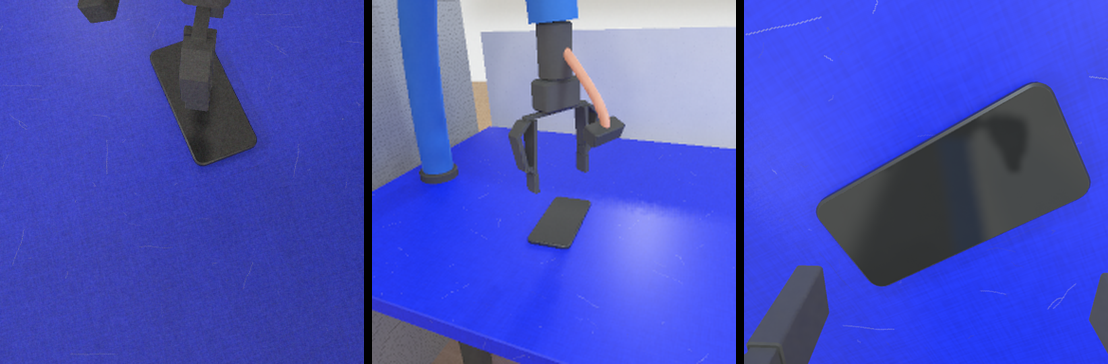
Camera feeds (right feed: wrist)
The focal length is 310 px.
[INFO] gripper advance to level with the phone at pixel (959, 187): 7.9 cm
